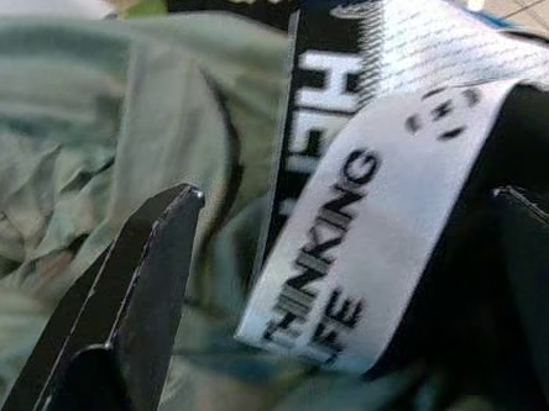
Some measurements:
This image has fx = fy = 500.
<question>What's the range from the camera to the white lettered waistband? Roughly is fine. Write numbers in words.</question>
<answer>Twelve centimetres</answer>
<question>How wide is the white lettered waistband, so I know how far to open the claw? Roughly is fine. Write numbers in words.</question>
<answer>Three centimetres</answer>
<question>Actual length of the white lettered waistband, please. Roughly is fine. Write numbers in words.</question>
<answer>Eight centimetres</answer>
